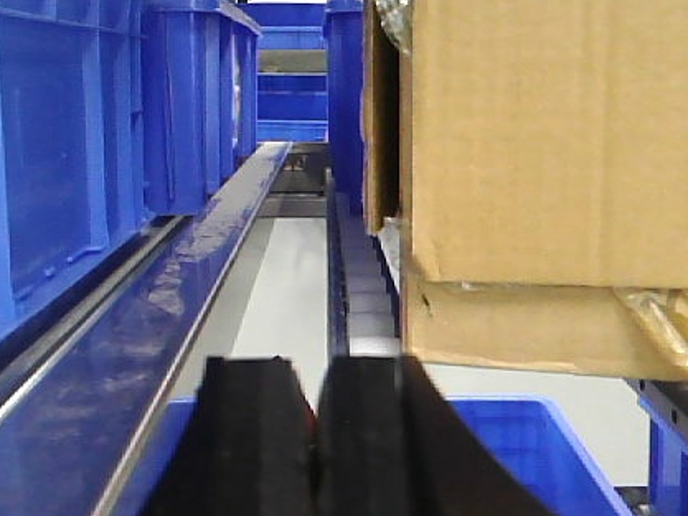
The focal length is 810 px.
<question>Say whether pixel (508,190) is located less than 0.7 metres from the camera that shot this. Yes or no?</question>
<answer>Yes.</answer>
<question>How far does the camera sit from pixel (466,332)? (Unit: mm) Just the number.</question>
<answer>324</answer>
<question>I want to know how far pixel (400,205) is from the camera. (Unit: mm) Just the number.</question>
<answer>326</answer>
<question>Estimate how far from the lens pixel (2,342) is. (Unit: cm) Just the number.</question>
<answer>34.5</answer>
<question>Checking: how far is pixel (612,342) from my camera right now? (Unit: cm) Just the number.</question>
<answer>31.7</answer>
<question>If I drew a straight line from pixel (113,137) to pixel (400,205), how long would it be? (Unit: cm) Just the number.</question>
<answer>23.4</answer>
